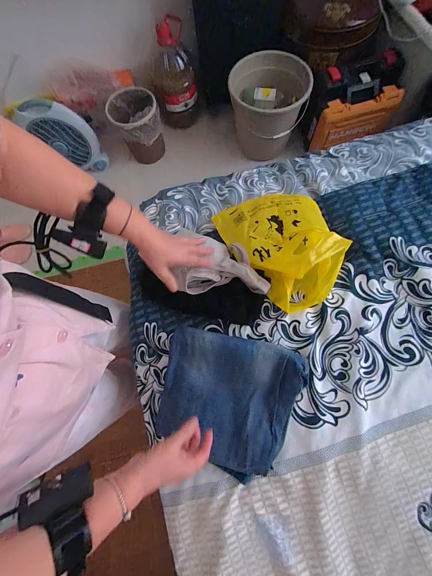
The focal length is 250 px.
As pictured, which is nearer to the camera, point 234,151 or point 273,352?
point 273,352

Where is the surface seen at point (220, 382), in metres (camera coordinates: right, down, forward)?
(0.009, 0.192, 0.508)

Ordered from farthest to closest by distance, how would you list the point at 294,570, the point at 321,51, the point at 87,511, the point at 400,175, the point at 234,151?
the point at 234,151 > the point at 321,51 > the point at 400,175 > the point at 294,570 > the point at 87,511

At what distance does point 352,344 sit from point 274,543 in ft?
1.27

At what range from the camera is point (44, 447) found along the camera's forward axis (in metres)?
0.35

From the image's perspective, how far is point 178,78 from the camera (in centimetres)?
128.4

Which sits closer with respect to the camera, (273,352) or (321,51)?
(273,352)

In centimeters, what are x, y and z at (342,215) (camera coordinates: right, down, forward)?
(30.3, -17.5, 59.4)

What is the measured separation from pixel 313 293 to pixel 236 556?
501mm

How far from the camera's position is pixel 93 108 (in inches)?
52.90

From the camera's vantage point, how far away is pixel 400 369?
49.5cm

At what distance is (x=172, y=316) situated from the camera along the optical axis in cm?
58.0

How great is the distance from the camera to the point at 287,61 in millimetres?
1146

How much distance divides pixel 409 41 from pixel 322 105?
35.4cm

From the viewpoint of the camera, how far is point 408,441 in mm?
471

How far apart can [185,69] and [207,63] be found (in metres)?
0.13

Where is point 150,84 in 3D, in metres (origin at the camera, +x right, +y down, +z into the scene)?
(-0.345, -1.081, 1.314)

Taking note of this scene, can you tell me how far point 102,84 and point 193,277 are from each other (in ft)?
4.56

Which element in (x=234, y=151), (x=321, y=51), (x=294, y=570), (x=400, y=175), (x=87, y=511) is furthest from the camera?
(x=234, y=151)

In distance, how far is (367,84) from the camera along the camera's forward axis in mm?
1116

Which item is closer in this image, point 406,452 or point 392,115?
point 406,452

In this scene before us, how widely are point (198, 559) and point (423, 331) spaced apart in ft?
2.03

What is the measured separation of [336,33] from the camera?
3.438 feet
